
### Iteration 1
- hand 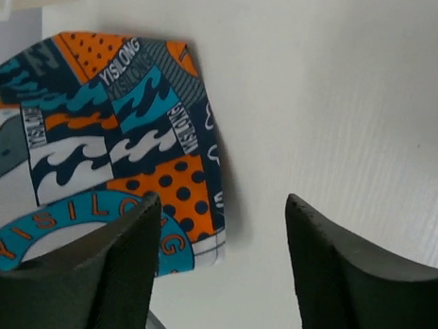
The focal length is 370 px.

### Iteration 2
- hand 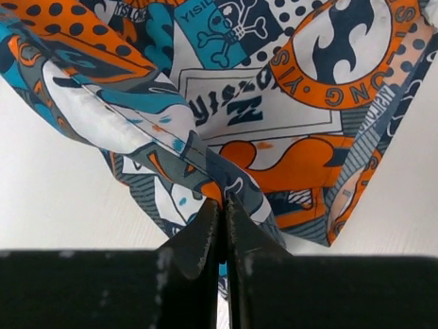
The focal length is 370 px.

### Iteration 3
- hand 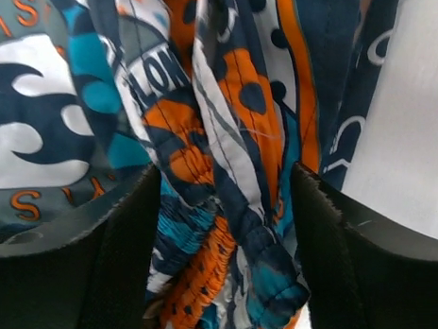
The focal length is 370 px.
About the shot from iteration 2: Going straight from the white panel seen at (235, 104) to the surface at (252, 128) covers 4 centimeters.

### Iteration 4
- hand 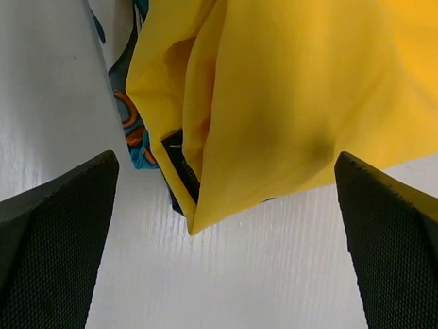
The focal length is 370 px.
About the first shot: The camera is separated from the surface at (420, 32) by 22 centimeters.
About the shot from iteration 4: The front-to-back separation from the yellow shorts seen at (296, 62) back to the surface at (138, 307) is 9 centimeters.
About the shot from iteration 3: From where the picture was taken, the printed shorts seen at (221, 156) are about 14 centimeters away.
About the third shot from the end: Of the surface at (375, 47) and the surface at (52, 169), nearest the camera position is the surface at (375, 47).
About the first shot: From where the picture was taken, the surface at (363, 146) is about 26 centimeters away.
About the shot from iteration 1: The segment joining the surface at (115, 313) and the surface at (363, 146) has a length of 22 centimeters.
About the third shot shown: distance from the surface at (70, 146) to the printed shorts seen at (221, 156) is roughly 11 centimeters
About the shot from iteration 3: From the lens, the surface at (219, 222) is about 16 centimeters away.
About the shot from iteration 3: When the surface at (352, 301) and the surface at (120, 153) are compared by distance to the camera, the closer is the surface at (352, 301).
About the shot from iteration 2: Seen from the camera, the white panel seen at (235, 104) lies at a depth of 43 centimeters.
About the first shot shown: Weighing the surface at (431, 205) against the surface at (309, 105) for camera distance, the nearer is the surface at (431, 205).
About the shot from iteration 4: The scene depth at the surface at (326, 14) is 13 centimeters.
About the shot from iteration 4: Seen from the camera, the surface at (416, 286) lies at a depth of 9 centimeters.
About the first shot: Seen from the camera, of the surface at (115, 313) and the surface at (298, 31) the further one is the surface at (298, 31).
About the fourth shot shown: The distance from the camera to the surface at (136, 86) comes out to 16 centimeters.
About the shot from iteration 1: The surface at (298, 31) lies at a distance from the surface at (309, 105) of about 6 centimeters.
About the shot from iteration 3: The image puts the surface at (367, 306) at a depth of 7 centimeters.
